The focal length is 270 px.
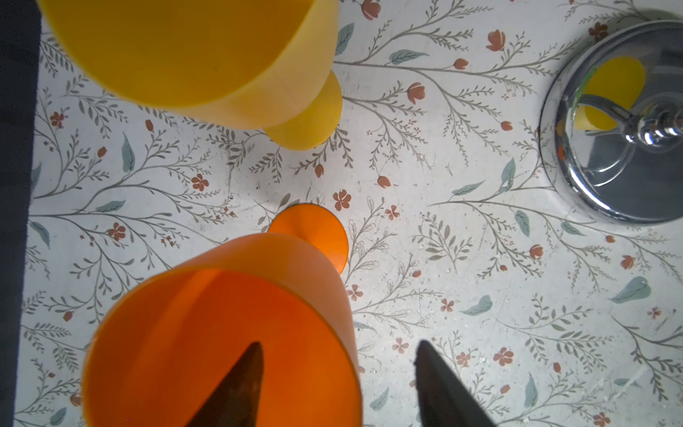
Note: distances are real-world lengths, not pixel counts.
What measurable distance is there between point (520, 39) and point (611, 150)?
0.106 m

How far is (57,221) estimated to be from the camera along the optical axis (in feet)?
0.810

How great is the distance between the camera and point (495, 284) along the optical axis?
0.796 feet

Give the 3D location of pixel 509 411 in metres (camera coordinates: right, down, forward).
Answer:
(0.155, 0.170, 0.256)

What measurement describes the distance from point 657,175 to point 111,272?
18.29 inches

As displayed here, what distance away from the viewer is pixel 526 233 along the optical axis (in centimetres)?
23.6

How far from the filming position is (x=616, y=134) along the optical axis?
0.203m

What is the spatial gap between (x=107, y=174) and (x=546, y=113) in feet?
1.261

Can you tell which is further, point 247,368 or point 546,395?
point 546,395

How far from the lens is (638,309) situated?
0.241 metres

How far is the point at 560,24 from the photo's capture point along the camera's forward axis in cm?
21.5

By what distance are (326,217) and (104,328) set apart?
6.76 inches

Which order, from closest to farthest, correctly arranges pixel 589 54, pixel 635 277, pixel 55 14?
pixel 55 14 → pixel 589 54 → pixel 635 277

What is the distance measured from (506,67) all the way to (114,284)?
391mm

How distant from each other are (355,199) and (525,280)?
0.163 metres

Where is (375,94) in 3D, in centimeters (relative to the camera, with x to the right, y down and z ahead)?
(2.9, -9.4, 22.6)

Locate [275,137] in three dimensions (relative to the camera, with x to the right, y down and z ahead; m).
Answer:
(-0.057, -0.062, 0.231)

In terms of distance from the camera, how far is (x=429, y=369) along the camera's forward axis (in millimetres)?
82

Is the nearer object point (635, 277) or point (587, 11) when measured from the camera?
point (587, 11)

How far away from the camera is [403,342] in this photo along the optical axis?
252 millimetres

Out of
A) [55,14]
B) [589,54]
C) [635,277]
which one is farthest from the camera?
[635,277]

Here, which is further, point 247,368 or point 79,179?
point 79,179

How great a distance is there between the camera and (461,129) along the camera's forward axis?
22.7cm
